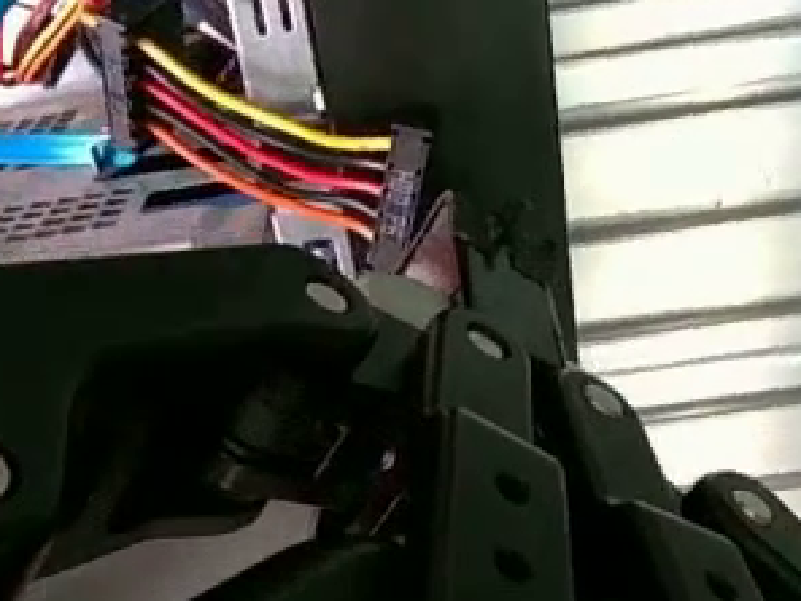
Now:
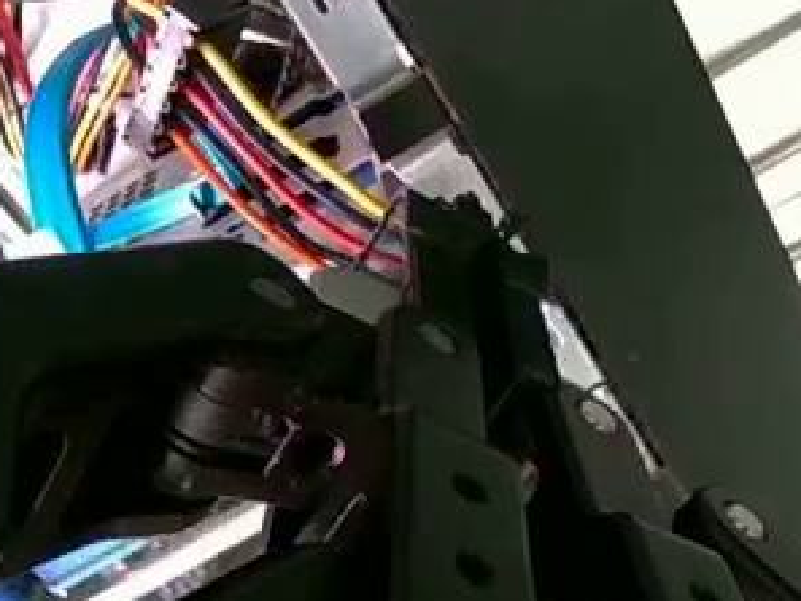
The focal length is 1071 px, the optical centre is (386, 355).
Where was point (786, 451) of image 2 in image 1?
hidden
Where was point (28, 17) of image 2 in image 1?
out of view
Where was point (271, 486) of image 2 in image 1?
on the gripper
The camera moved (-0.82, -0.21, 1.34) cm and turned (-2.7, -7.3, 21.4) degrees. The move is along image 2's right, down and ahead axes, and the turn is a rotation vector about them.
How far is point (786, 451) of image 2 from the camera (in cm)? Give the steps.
Same point in image 1: hidden, so can't triangulate
Depth by eye ≈ 19.8 cm
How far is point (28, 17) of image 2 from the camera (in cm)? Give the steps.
Same point in image 1: out of view, so can't triangulate
Depth by eye ≈ 28.5 cm
